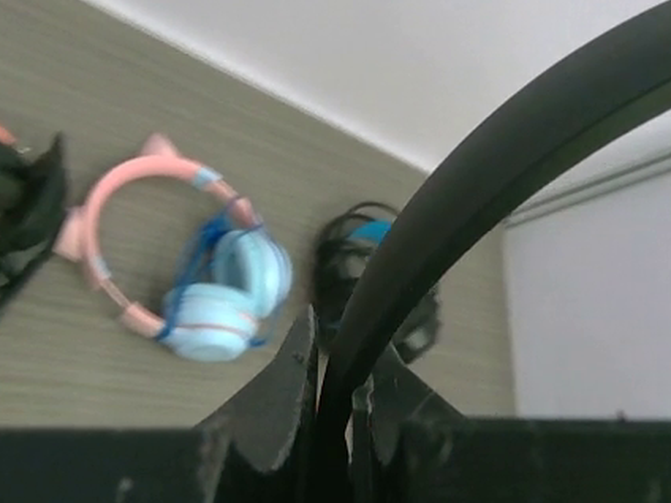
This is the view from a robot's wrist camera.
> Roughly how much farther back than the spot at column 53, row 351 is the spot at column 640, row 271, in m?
0.388 m farther.
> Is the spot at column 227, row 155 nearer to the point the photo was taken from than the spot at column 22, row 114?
No
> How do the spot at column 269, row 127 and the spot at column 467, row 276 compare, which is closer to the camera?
That's the spot at column 269, row 127.
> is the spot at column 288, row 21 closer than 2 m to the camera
Yes
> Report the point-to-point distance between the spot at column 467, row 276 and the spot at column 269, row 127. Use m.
Somewhere around 0.392 m.
